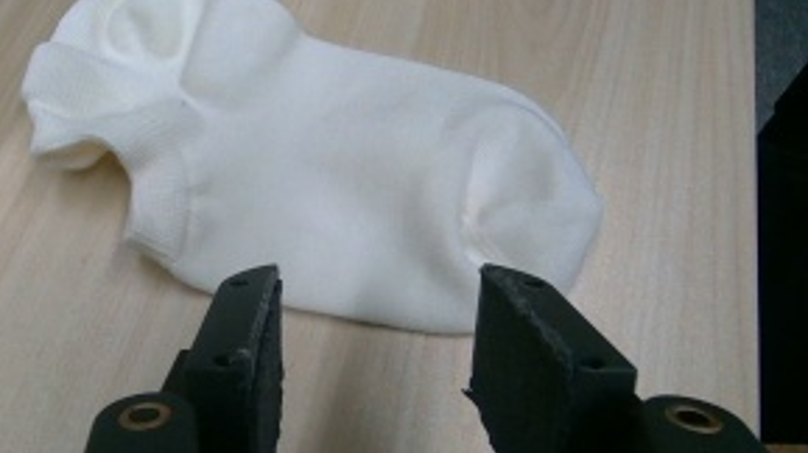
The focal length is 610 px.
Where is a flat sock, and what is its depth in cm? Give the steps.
Location: (322, 174)
Opposite edges: (32, 61), (575, 276)
Size in the image = √((575 - 32)² + (276 - 61)²) = 584 px
Actual size ≈ 15.3 cm
Distance = focal length × actual size / size in the image = 610 × 15.3 / 584 = 16.0 cm
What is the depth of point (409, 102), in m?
0.18
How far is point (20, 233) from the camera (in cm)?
15.4
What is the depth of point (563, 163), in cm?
16.7
